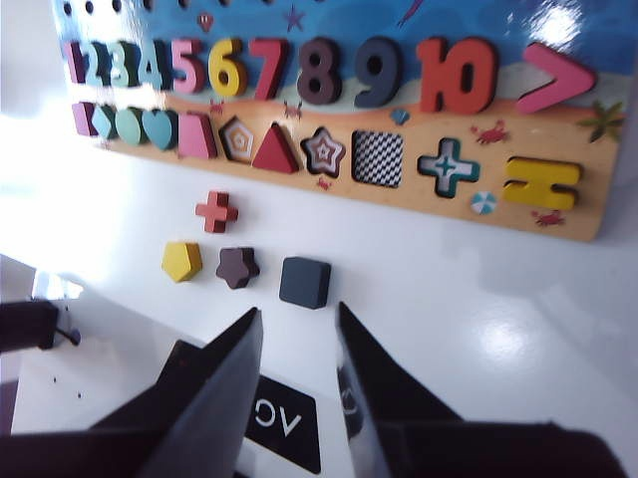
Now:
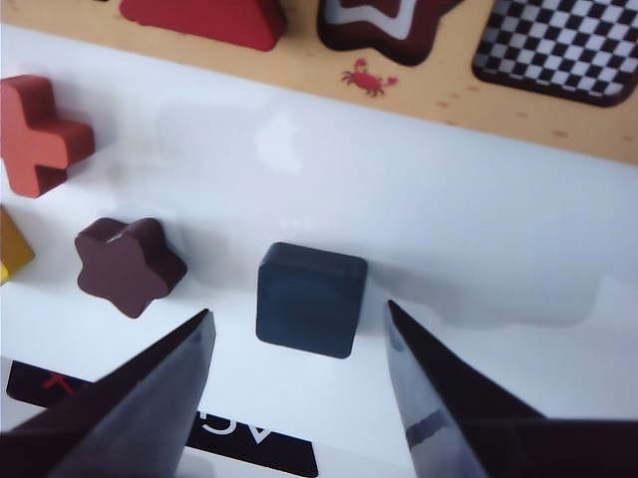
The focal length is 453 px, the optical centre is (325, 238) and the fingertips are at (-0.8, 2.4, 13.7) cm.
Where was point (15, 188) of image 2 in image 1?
[205, 229]
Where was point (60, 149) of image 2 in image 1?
[224, 213]
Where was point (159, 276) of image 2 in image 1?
[247, 268]
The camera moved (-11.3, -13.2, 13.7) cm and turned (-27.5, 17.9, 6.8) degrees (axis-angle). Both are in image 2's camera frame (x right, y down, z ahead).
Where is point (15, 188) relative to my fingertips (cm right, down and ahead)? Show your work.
In image 1: (205, 229)
Lens distortion: small
With the camera's turn undone = (205, 229) rotated by (27.5, -17.9, -6.8) degrees = (-17, -2)
Parallax in y = -2 - 188 = -190 px
Pixels from centre = -2 - 238 = -240 px
Depth = (focal length × move down - pixels from centre × move ahead) / parallax = (453 × (-13.2) - (-240) × 13.7) / (-190) = (-5979.6 - (-3288)) / (-190) = -2691.6 / (-190) = 14.2 cm
Right of the camera = (x - centre x) × depth / focal length = (15 - 325) × 14.2 / 453 = -9.7 cm
Down from the camera = (y - centre y) × depth / focal length = (188 - 238) × 14.2 / 453 = -1.6 cm
Offset = (right, down, depth) - fingertips = (-9.7, -1.6, 14.2) - (-0.8, 2.4, 13.7) = (-8.9, -4.0, 0.5) cm
Between the fingers? no
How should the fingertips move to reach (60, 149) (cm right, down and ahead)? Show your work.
In image 1: (224, 213)
Lens distortion: small
With the camera's turn undone = (224, 213) rotated by (27.5, -17.9, -6.8) degrees = (4, -27)
Parallax in y = -27 - 149 = -176 px
Pixels from centre = -27 - 238 = -265 px
Depth = (focal length × move down - pixels from centre × move ahead) / parallax = (453 × (-13.2) - (-265) × 13.7) / (-176) = (-5979.6 - (-3630.5)) / (-176) = -2349.1 / (-176) = 13.3 cm
Right of the camera = (x - centre x) × depth / focal length = (60 - 325) × 13.3 / 453 = -7.8 cm
Down from the camera = (y - centre y) × depth / focal length = (149 - 238) × 13.3 / 453 = -2.6 cm
Offset = (right, down, depth) - fingertips = (-7.8, -2.6, 13.3) - (-0.8, 2.4, 13.7) = (-7.0, -5.0, -0.4) cm
Between the fingers? no
